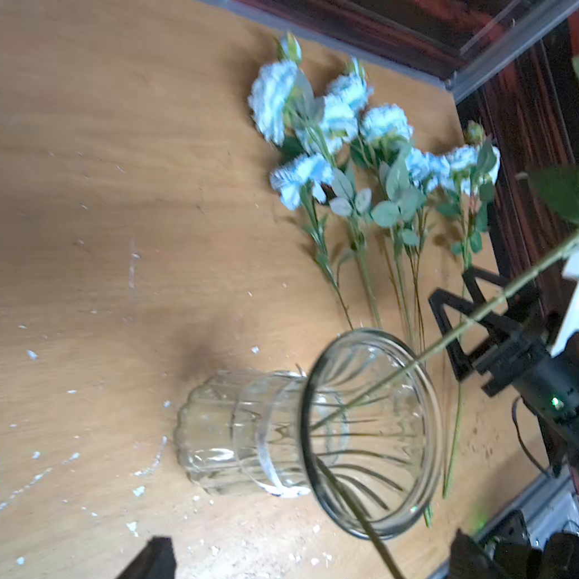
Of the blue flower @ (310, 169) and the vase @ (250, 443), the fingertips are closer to the vase.
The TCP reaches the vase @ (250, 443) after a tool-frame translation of 0.032 m to the left, 0.072 m down and 0.120 m forward.
